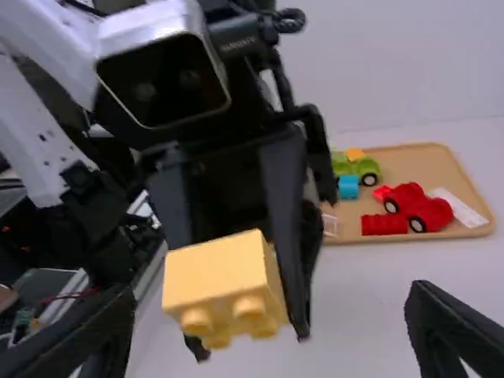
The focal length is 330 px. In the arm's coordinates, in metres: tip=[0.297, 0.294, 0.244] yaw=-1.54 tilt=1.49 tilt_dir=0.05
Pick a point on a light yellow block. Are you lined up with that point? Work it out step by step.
Light yellow block: at (221, 287)
Spot straight below the gripper: (272, 300)
Error right in the picture ~ -0.013 m
Error up in the picture ~ 0.000 m
Picture right, in the arm's axes = (cos(yaw), sin(yaw)) = (cos(-1.54), sin(-1.54)) = (0.031, -1.000)
Picture up, in the arm's axes = (-sin(yaw), cos(yaw)) = (1.000, 0.031)
Move = error right * picture right + error up * picture up = -0.013 * (0.031, -1.000) + 0.000 * (1.000, 0.031) = (0.000, 0.013) m
New position = tip + move = (0.297, 0.294) + (0.000, 0.013) = (0.297, 0.307) m
Distance to move = sqrt(0.000**2 + 0.013**2) = 0.013 m
Lined up (within 0.02 m)? 0.013 < 0.02, so yes
